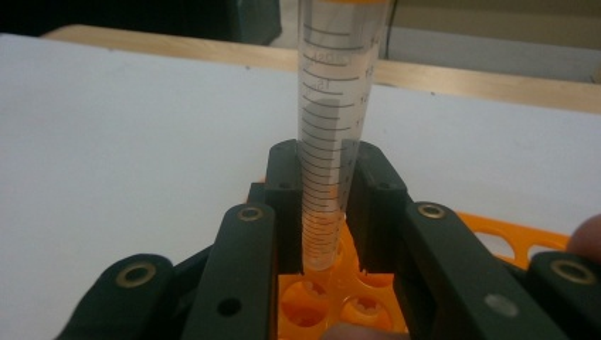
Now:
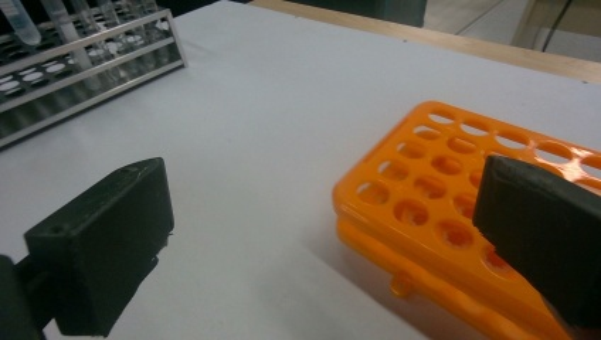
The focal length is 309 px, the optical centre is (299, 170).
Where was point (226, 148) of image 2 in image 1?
out of view
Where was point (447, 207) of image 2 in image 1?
out of view
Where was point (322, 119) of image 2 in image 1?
[143, 209]
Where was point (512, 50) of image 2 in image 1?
[361, 62]
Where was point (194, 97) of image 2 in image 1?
out of view
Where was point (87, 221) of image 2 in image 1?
on the gripper
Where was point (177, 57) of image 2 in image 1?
out of view
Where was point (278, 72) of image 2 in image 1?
[79, 140]
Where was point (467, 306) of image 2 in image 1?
out of view
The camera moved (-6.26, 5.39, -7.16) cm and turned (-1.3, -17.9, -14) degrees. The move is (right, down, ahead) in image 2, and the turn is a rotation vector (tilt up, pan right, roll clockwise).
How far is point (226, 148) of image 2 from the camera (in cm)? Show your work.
Same point in image 1: out of view, so can't triangulate
Estimated depth ≈ 28.4 cm
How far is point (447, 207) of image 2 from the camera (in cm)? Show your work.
Same point in image 1: out of view, so can't triangulate
Estimated depth ≈ 15.9 cm
